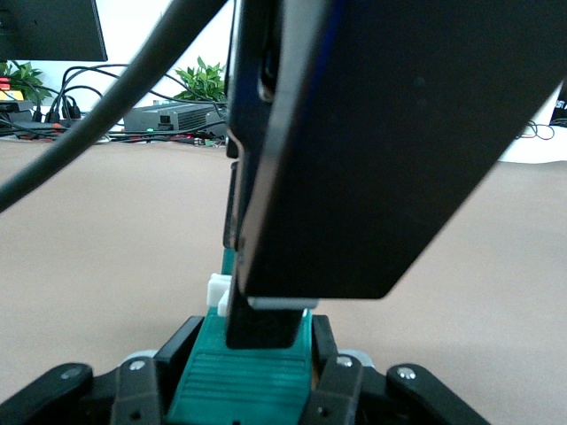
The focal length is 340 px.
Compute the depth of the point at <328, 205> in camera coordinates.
The depth is 69 mm.

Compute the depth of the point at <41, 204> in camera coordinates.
The depth is 343 mm.

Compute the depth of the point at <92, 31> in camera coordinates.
The depth is 727 mm.

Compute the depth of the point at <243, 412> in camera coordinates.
The depth is 104 mm.

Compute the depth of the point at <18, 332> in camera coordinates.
The depth is 175 mm.

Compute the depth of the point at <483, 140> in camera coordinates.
The depth is 61 mm.

